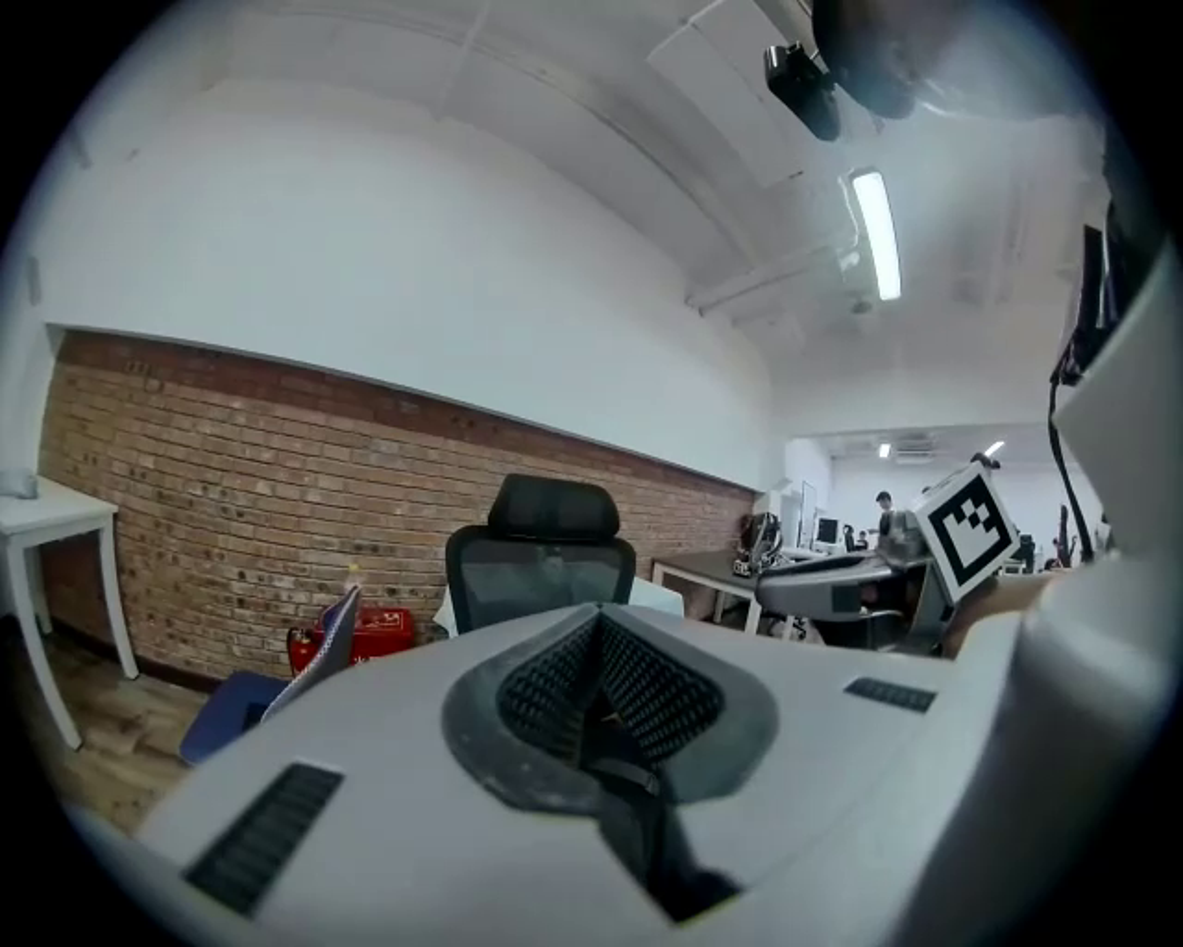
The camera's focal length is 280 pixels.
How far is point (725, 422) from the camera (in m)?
2.233
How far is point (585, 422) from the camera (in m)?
1.358
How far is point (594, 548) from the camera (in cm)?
75.5
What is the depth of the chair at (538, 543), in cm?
71.4
